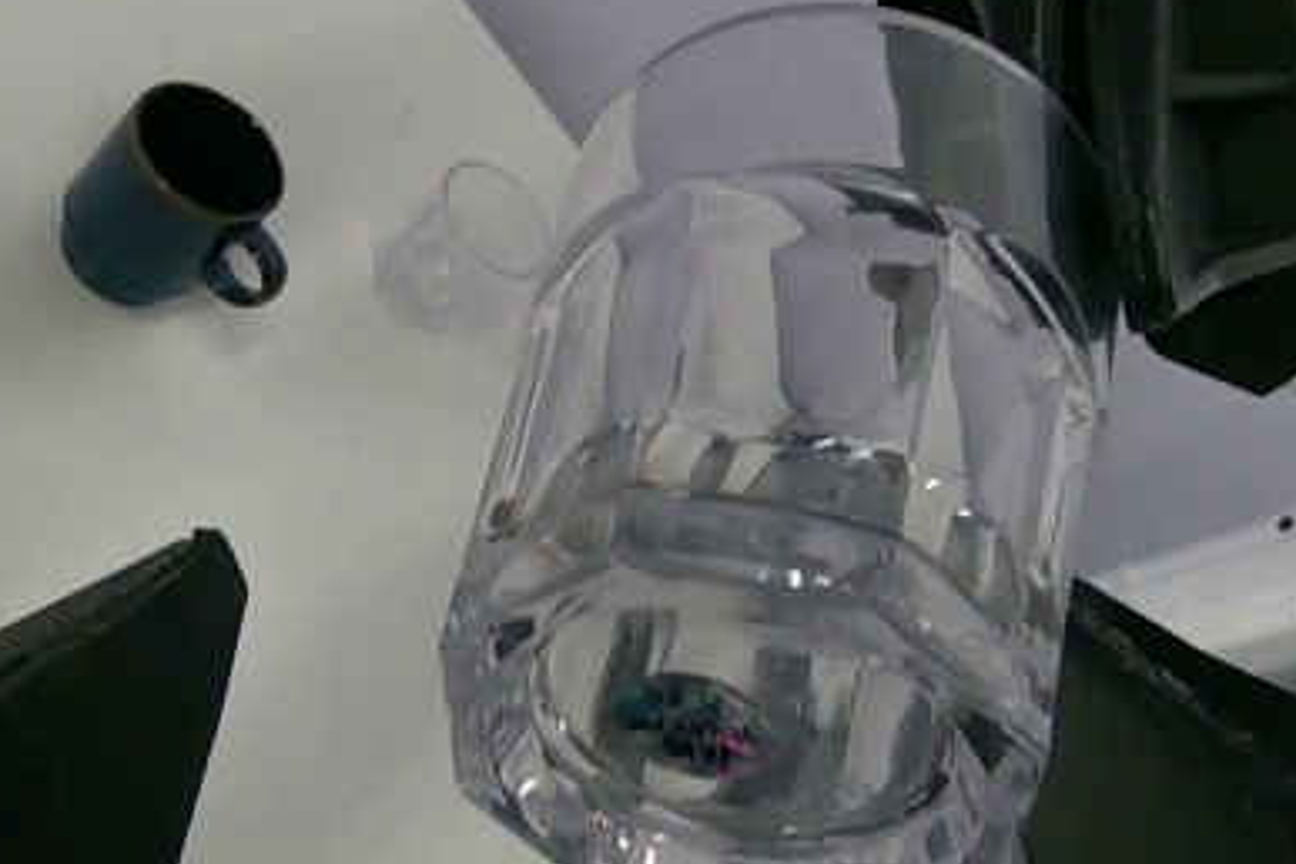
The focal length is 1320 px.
Q1. Can the hand, opened 17 cm, get around the navy mug? (Y/N)
A1. Y

Q2. Camera distance of the navy mug? Tell me briefly.
A2. The range from the camera to the navy mug is 53.0 cm.

